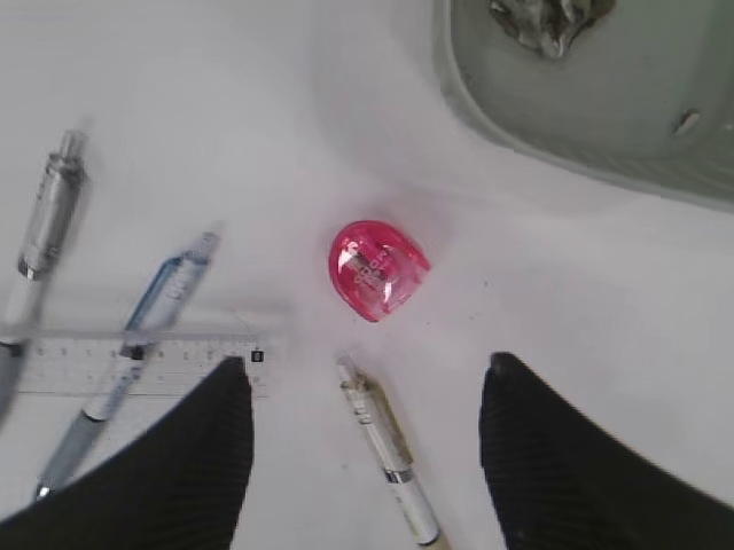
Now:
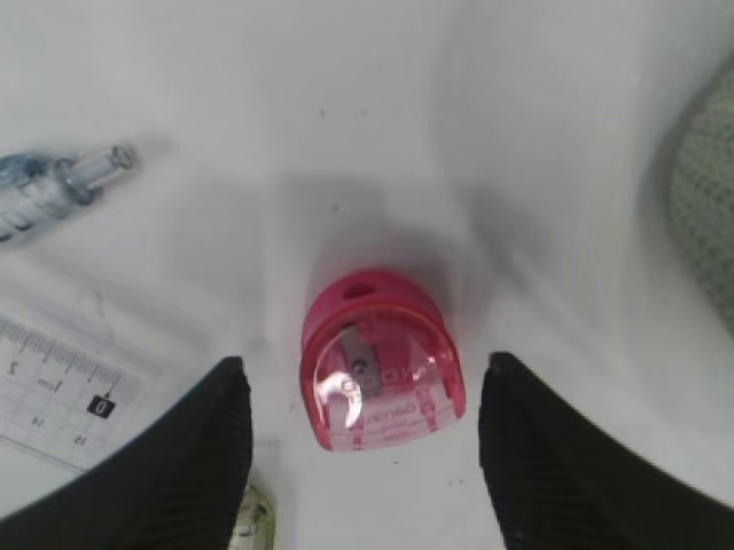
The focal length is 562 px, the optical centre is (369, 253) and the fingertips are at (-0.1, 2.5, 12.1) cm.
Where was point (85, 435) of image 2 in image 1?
[257, 375]
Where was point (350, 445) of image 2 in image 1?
[384, 313]
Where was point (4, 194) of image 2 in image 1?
[170, 276]
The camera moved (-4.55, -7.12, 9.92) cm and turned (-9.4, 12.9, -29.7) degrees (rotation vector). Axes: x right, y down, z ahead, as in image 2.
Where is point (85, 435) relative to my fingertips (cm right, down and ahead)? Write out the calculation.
In image 1: (257, 375)
Lens distortion: small
Without the rotation = (257, 375) rotated by (9.4, -12.9, 29.7) degrees = (98, 181)
Disparity in y = 181 - 435 = -254 px
Pixels from centre = 181 - 253 = -72 px
Depth = (focal length * move down - pixels from centre * move ahead) / disparity = (562 * (-7.12) - (-72) * 9.92) / (-254) = (-4001.44 - (-714.24)) / (-254) = -3287.2 / (-254) = 12.9 cm
Right of the camera = (x - centre x) * depth / focal length = (85 - 369) * 12.9 / 562 = -6.5 cm
Down from the camera = (y - centre y) * depth / focal length = (435 - 253) * 12.9 / 562 = 4.2 cm
Offset = (right, down, depth) - fingertips = (-6.5, 4.2, 12.9) - (-0.1, 2.5, 12.1) = (-6.4, 1.7, 0.8) cm
Between the fingers? no
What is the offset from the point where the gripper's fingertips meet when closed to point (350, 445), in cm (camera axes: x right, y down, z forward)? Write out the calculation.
In image 1: (384, 313)
Lens distortion: small
Without the rotation = (384, 313) rotated by (9.4, -12.9, 29.7) degrees = (253, 191)
Disparity in y = 191 - 445 = -254 px
Pixels from centre = 191 - 253 = -62 px
Depth = (focal length * move down - pixels from centre * move ahead) / disparity = (562 * (-7.12) - (-62) * 9.92) / (-254) = (-4001.44 - (-615.04)) / (-254) = -3386.4 / (-254) = 13.3 cm
Right of the camera = (x - centre x) * depth / focal length = (350 - 369) * 13.3 / 562 = -0.4 cm
Down from the camera = (y - centre y) * depth / focal length = (445 - 253) * 13.3 / 562 = 4.5 cm
Offset = (right, down, depth) - fingertips = (-0.4, 4.5, 13.3) - (-0.1, 2.5, 12.1) = (-0.3, 2.0, 1.2) cm
Between the fingers? no
